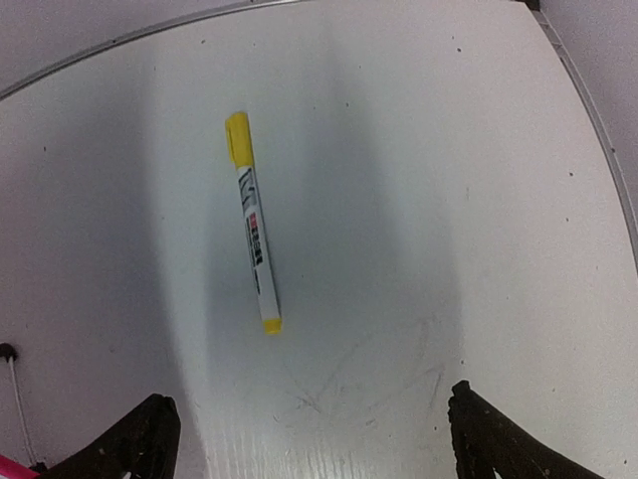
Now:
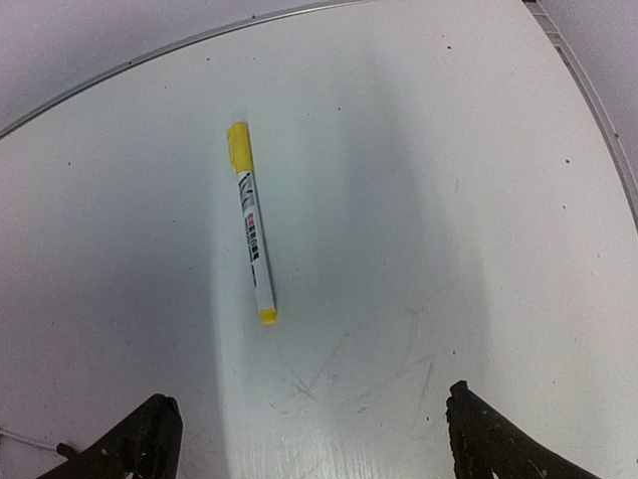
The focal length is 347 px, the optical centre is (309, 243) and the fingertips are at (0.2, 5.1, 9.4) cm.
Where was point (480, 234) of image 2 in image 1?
[489, 244]
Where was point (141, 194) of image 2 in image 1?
[128, 185]
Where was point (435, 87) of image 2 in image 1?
[443, 89]
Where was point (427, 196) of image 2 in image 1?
[436, 203]
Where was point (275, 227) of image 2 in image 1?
[278, 229]
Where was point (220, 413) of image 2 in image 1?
[218, 426]
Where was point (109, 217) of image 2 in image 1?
[92, 210]
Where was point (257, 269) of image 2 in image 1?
[261, 274]
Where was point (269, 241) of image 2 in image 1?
[272, 244]
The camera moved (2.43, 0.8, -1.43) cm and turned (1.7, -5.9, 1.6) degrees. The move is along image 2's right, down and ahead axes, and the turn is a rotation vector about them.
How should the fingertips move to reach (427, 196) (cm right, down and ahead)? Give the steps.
In image 1: (436, 203)
Lens distortion: small
Without the rotation = (436, 203) rotated by (-1.7, 5.9, -1.6) degrees = (477, 208)
Shift in x = 477 - 427 = 50 px
Pixels from centre = 477 - 309 = 168 px
Depth = (focal length × move right - pixels from centre × move ahead) / shift = (347 × 2.43 - 168 × (-1.43)) / 50 = (843.21 - (-240.24)) / 50 = 1083.45 / 50 = 21.7 cm
Right of the camera ≈ 7.7 cm
Down from the camera ≈ -3.0 cm
Offset = (right, down, depth) - fingertips = (7.7, -3.0, 21.7) - (0.2, 5.1, 9.4) = (7.5, -8.1, 12.3) cm
Between the fingers? no
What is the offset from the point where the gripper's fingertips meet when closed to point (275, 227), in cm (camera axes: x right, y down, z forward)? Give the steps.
In image 1: (278, 229)
Lens distortion: small
Without the rotation = (278, 229) rotated by (-1.7, 5.9, -1.6) degrees = (314, 240)
Shift in x = 314 - 275 = 39 px
Pixels from centre = 314 - 309 = 5 px
Depth = (focal length × move right - pixels from centre × move ahead) / shift = (347 × 2.43 - 5 × (-1.43)) / 39 = (843.21 - (-7.15)) / 39 = 850.36 / 39 = 21.8 cm
Right of the camera = (x - centre x) × depth / focal length = (275 - 309) × 21.8 / 347 = -2.1 cm
Down from the camera = (y - centre y) × depth / focal length = (227 - 243) × 21.8 / 347 = -1.0 cm
Offset = (right, down, depth) - fingertips = (-2.1, -1.0, 21.8) - (0.2, 5.1, 9.4) = (-2.3, -6.1, 12.4) cm
Between the fingers? no
